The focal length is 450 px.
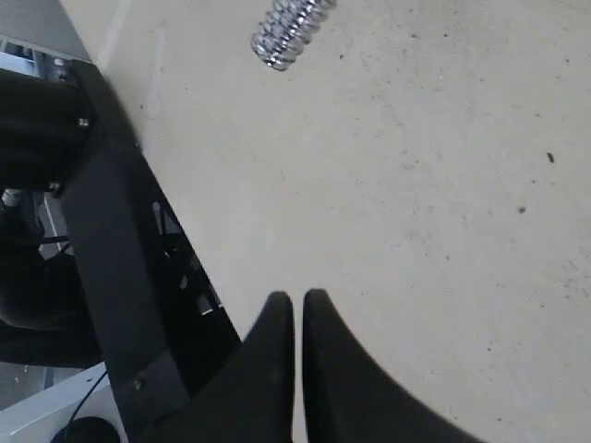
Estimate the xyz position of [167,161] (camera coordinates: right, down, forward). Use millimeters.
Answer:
(-98, -32, 355)

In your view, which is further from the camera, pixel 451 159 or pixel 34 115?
pixel 34 115

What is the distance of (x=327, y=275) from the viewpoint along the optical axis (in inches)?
9.63

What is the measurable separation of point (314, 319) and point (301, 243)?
0.521 ft

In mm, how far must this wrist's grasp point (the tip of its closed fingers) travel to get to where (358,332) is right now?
118

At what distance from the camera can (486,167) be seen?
0.637 ft

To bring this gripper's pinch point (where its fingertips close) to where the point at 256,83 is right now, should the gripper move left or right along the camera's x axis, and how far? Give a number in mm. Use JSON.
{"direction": "left", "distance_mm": 26}

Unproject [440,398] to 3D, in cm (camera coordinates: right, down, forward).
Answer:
(6.4, 8.5, 19.9)

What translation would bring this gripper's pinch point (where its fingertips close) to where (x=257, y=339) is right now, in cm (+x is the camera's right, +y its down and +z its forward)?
(-0.9, -0.6, -2.9)

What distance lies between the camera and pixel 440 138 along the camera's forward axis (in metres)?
0.21

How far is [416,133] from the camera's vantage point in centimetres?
21.6

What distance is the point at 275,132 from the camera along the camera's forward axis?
0.28 metres

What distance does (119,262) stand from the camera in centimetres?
40.9

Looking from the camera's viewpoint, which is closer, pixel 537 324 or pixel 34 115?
pixel 537 324

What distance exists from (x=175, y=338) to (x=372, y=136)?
29.0 centimetres

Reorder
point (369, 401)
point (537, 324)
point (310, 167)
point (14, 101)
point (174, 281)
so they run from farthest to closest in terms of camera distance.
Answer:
point (174, 281)
point (14, 101)
point (310, 167)
point (537, 324)
point (369, 401)

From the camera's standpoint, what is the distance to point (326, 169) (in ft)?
0.82

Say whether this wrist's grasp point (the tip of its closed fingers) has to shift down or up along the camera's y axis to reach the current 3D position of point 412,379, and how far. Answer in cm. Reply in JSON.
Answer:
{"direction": "down", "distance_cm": 4.7}

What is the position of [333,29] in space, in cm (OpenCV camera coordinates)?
(2.2, -9.6, 25.4)

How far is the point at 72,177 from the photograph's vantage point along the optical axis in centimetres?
39.6

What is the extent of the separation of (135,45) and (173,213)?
0.15 meters

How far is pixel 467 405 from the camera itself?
19.2cm

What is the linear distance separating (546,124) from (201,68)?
23.5 cm

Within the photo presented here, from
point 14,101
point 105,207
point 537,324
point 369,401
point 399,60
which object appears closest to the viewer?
point 369,401

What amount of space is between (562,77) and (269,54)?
0.397 feet

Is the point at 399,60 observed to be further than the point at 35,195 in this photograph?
No
